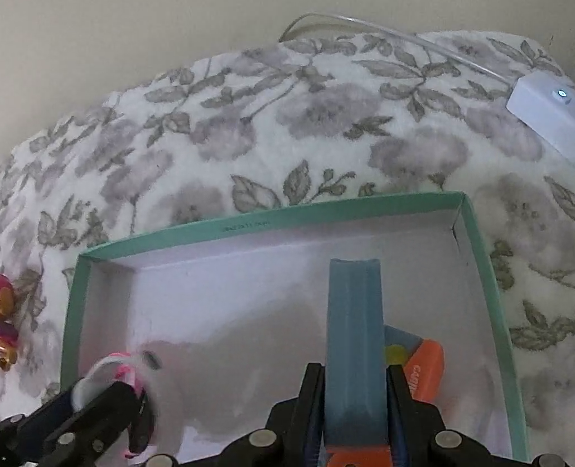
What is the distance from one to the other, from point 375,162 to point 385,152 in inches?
0.46

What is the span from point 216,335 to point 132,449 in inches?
2.98

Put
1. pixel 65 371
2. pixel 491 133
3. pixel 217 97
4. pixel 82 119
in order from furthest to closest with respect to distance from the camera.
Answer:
pixel 82 119 → pixel 217 97 → pixel 491 133 → pixel 65 371

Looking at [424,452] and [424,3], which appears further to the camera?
[424,3]

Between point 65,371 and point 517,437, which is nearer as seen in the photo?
point 517,437

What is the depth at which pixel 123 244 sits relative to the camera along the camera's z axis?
192 millimetres

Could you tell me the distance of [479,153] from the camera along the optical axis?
204 millimetres

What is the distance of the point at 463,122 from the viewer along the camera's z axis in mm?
220

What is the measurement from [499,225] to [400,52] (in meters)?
0.197

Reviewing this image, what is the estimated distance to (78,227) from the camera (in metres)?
0.250

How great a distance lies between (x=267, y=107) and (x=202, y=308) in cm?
16.5

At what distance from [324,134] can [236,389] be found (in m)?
0.173

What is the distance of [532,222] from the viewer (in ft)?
0.562

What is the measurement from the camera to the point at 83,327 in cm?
18.1

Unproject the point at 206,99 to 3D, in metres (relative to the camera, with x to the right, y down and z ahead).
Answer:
(-0.076, -0.121, 0.289)

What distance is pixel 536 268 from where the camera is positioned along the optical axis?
15.7 centimetres

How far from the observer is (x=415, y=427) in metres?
0.073

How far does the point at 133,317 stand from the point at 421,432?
177 mm

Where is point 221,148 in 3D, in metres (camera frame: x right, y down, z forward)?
(-0.050, -0.064, 0.250)

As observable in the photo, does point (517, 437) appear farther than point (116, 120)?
No

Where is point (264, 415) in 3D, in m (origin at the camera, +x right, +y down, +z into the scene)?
(-0.014, 0.086, 0.149)

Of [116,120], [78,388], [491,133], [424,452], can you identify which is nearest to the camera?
[424,452]

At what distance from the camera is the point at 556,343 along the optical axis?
13.4 centimetres
